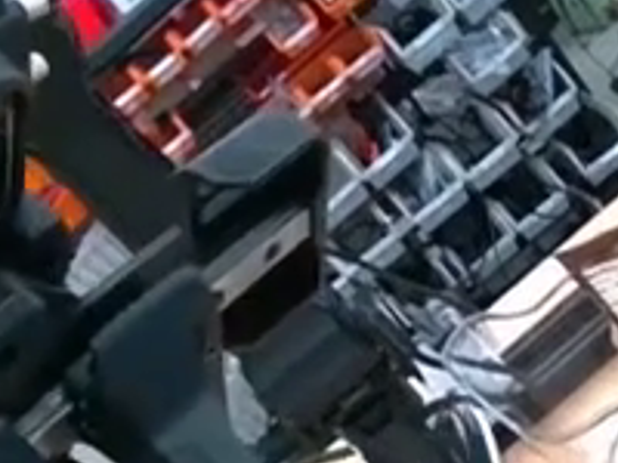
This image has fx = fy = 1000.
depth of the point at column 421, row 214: 2.27 m
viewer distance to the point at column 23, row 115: 0.18 m
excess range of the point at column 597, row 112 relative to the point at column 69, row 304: 2.09 m
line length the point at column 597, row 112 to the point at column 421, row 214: 0.47 m
